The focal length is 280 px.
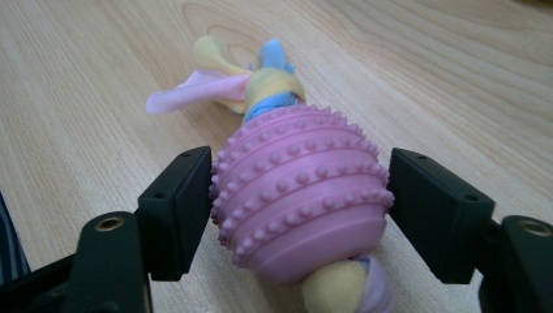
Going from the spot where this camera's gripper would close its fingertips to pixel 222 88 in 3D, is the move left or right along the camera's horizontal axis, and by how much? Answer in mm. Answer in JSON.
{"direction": "left", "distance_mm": 29}

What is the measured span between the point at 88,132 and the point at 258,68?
3.79 inches

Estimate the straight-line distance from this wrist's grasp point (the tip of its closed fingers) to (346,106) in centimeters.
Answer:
4.9

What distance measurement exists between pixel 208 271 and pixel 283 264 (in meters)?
0.056

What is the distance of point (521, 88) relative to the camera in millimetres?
137

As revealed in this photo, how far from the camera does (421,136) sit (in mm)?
130

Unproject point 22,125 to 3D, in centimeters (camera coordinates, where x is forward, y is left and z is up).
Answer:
(15.3, 13.8, 1.7)

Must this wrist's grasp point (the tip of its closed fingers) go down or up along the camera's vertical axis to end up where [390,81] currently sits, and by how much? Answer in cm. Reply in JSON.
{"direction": "up", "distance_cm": 4.5}

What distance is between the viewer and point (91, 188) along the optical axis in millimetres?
134

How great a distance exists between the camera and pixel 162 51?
0.168m

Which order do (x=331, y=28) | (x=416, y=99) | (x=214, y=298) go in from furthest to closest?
(x=331, y=28)
(x=416, y=99)
(x=214, y=298)

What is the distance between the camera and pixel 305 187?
68mm

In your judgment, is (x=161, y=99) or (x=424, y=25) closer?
(x=161, y=99)

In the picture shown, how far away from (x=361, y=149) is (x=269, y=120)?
1.04 inches

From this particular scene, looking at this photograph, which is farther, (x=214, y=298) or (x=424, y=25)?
(x=424, y=25)

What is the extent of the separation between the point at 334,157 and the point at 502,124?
107 millimetres

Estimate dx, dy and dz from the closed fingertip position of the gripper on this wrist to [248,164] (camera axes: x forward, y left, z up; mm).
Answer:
(-37, 16, 4)

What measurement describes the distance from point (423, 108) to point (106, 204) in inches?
6.13

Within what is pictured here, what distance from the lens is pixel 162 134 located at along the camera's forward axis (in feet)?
0.469

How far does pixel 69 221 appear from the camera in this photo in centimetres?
12.8

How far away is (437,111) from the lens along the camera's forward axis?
0.443 ft

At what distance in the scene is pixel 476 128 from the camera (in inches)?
5.10

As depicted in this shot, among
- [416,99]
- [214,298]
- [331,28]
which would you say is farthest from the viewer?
[331,28]

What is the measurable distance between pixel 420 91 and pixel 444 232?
91 millimetres

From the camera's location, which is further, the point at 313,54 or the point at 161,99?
the point at 313,54

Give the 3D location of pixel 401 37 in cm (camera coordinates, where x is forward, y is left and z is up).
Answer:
(15.6, -6.9, 6.6)

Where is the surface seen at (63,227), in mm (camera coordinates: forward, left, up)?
(127, 96, -32)
